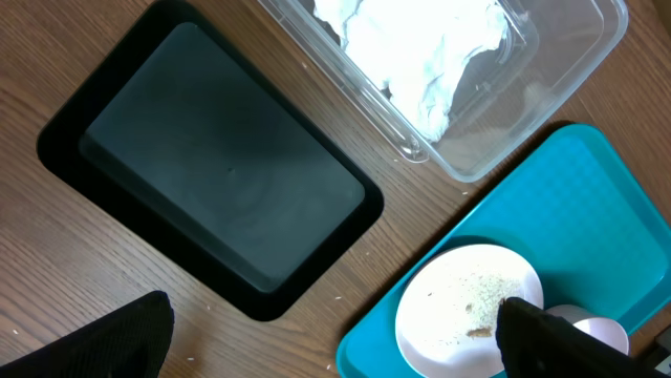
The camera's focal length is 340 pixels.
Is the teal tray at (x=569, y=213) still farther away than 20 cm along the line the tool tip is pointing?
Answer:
yes
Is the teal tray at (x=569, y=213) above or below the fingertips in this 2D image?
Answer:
above
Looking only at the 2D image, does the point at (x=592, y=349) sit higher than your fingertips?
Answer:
no
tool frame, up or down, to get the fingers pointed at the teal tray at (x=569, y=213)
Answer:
down
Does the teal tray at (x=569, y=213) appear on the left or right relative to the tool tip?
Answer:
right
